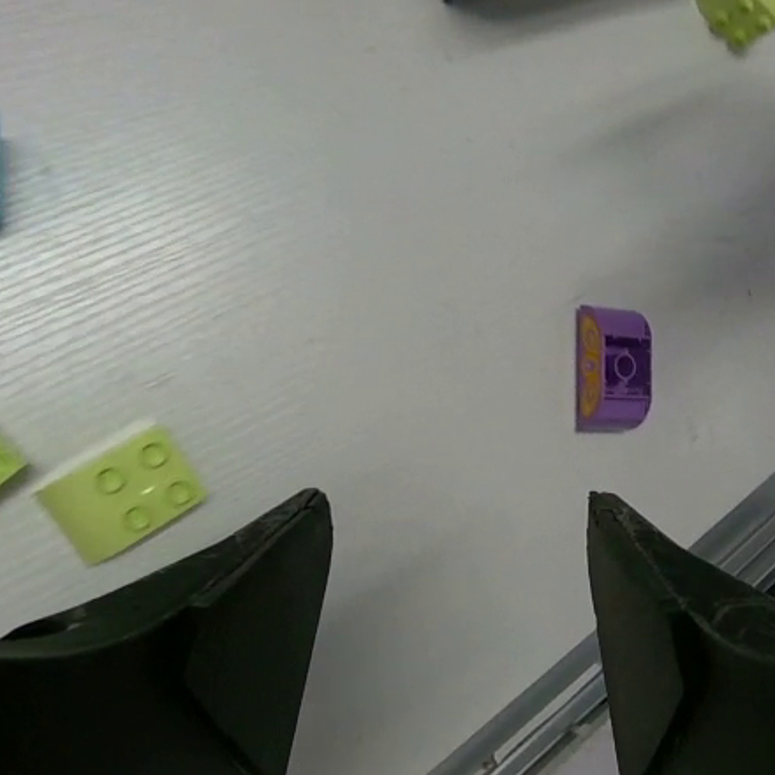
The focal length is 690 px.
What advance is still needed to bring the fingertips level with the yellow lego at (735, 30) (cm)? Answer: 35.0 cm
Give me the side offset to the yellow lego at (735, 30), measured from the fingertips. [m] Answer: Right 0.150 m
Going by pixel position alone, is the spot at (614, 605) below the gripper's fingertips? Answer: Yes
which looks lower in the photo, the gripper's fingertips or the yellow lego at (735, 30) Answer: The gripper's fingertips
